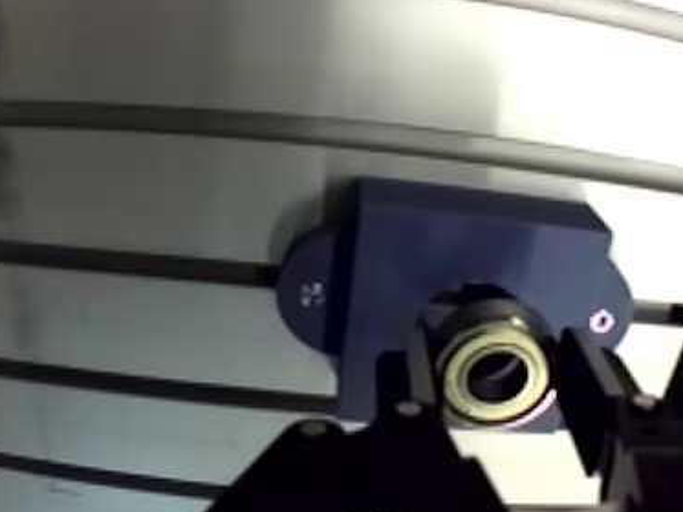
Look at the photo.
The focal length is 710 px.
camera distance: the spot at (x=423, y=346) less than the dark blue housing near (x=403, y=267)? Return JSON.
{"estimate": true}
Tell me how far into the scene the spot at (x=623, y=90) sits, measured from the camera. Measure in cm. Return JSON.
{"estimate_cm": 20.0}
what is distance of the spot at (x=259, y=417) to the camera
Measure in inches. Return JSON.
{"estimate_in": 10.0}
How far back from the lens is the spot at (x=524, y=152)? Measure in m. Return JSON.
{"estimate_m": 0.216}
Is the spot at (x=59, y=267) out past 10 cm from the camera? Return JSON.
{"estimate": true}
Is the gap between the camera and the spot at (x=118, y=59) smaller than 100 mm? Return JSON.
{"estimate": false}
